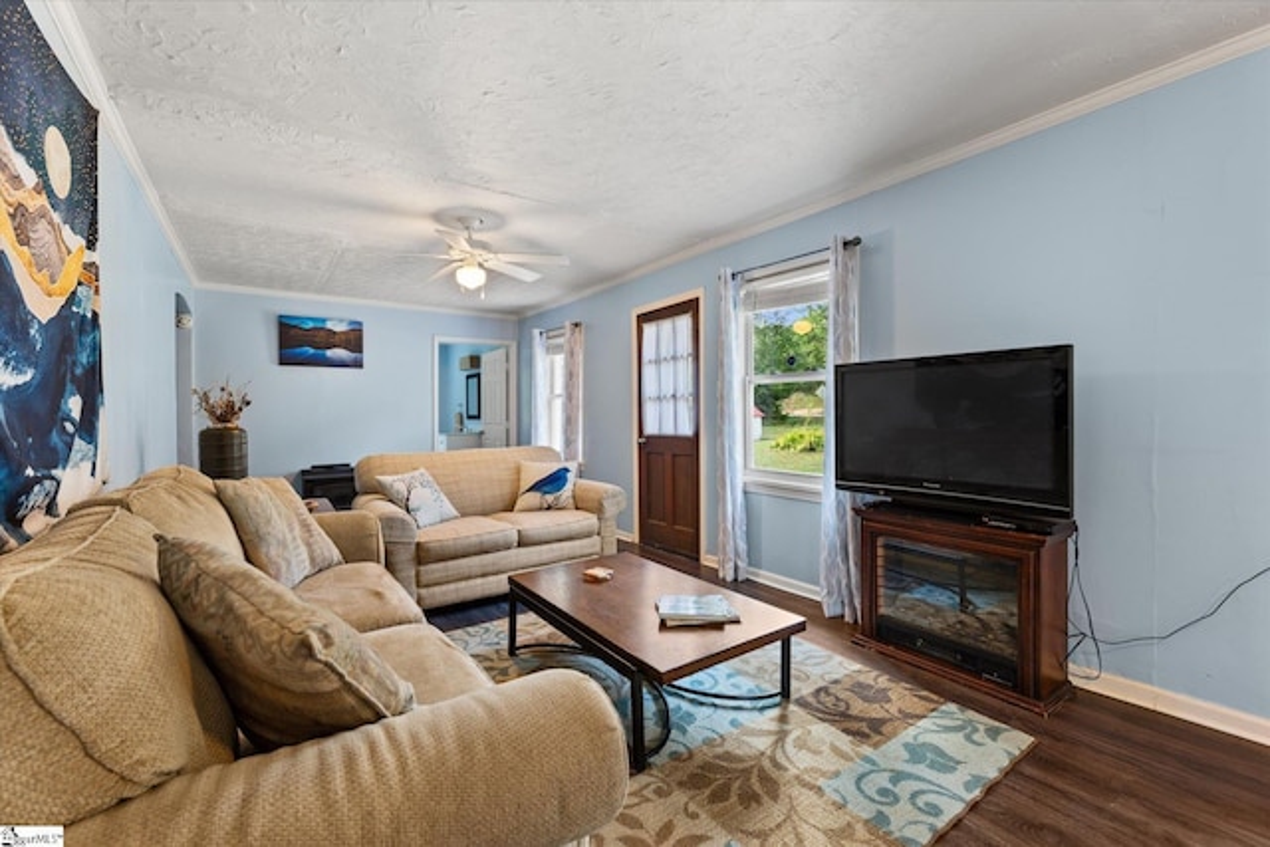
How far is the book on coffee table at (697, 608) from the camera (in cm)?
205.9
